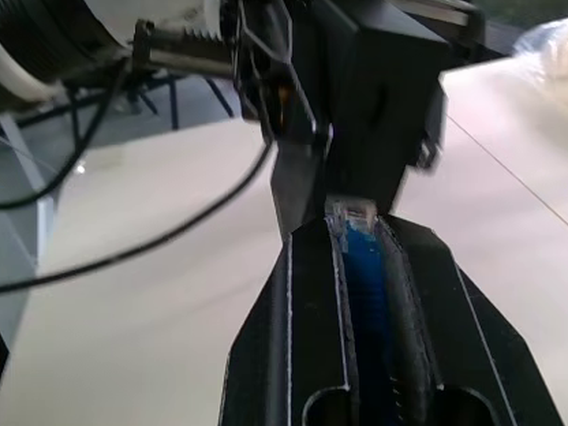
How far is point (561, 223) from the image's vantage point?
1.225 feet

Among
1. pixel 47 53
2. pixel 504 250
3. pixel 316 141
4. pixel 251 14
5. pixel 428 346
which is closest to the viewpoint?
pixel 428 346

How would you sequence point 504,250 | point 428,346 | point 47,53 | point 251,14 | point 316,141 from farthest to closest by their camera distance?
point 504,250
point 47,53
point 251,14
point 316,141
point 428,346

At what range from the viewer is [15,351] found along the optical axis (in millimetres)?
362

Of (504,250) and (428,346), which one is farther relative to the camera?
(504,250)

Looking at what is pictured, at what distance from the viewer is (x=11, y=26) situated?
0.21 meters

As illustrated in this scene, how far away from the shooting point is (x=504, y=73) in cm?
59.5

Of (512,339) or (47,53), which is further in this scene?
(47,53)

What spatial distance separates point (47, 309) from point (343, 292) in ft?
1.21

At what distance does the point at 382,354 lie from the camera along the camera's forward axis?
6.8 centimetres

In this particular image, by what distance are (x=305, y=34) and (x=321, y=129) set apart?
0.083 ft

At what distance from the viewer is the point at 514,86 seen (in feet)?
1.85

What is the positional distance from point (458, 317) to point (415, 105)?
1.99 inches

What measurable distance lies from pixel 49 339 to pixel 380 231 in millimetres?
337

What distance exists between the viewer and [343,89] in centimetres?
10.0

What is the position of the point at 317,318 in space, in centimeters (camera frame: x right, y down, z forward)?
(0.4, 1.3, 6.5)

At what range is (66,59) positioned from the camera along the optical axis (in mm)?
225

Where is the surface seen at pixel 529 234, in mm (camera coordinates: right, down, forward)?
(173, 15, 371)

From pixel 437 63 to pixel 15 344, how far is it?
0.36 m

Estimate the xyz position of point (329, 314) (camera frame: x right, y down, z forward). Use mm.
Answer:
(6, 12, 65)

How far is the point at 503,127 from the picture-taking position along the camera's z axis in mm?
502

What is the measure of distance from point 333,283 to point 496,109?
0.52 metres

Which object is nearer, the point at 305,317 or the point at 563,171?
the point at 305,317
